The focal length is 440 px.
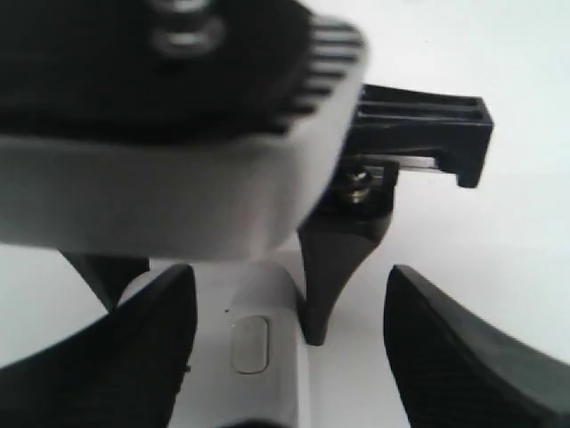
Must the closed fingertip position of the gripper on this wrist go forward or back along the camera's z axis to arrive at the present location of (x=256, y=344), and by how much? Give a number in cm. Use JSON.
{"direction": "forward", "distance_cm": 3.2}

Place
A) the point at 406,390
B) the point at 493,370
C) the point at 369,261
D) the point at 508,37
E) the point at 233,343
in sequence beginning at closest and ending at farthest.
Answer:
the point at 493,370
the point at 406,390
the point at 233,343
the point at 369,261
the point at 508,37

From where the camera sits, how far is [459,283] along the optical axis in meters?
0.177

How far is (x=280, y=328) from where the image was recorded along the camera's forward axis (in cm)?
15.5

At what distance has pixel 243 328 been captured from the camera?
156 millimetres

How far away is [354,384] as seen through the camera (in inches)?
6.49

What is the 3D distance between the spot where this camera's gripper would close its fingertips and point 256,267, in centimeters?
4.9

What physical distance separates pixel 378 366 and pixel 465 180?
0.273 ft

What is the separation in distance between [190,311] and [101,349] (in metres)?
0.042

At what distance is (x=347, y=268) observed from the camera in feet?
0.424

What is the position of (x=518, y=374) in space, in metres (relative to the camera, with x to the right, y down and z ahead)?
(0.035, 0.027, 0.065)

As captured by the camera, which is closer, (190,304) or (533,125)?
(190,304)

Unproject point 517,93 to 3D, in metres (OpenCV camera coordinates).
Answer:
(0.114, -0.050, 0.217)

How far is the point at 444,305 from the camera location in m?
0.093

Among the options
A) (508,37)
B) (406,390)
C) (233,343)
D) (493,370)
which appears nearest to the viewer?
(493,370)

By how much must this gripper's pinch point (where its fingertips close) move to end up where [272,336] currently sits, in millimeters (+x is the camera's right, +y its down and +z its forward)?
(-6, 16, 33)

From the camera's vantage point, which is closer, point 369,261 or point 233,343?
point 233,343

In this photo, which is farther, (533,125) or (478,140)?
(533,125)

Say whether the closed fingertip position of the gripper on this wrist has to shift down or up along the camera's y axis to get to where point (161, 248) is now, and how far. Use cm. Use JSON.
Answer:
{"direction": "up", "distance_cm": 2.7}

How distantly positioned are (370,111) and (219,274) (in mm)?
85

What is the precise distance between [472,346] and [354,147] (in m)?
0.060

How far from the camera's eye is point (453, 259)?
0.183 meters

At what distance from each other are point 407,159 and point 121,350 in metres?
0.088

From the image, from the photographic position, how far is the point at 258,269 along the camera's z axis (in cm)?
16.7

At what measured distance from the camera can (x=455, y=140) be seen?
0.116 metres

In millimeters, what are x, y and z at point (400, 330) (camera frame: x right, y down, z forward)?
(28, 33, 106)

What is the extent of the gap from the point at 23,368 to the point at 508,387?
2.75 inches
